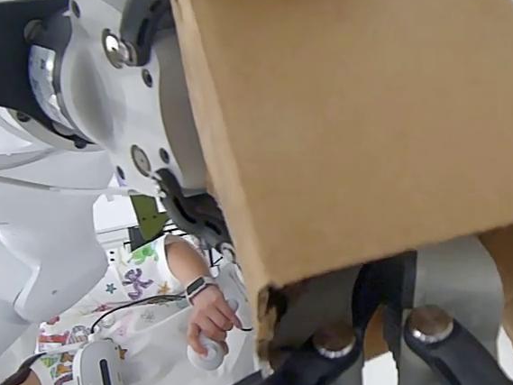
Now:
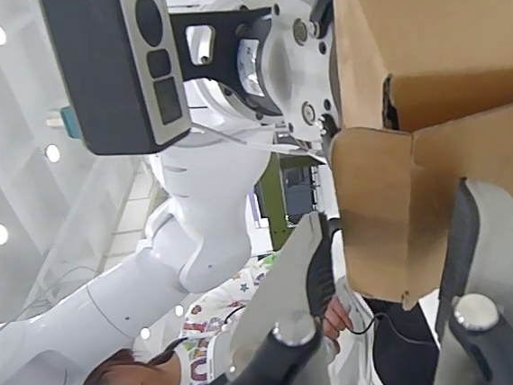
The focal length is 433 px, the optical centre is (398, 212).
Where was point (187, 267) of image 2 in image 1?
[23, 295]
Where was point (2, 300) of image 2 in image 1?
out of view
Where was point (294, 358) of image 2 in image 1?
on the gripper
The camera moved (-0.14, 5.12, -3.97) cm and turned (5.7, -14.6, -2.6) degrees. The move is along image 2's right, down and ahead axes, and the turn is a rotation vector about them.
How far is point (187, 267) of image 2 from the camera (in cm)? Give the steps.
In image 1: (23, 295)
Lens distortion: too large to triangulate
Depth ≈ 52.4 cm
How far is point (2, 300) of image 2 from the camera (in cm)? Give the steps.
In image 1: out of view, so can't triangulate
Depth ≈ 429.9 cm
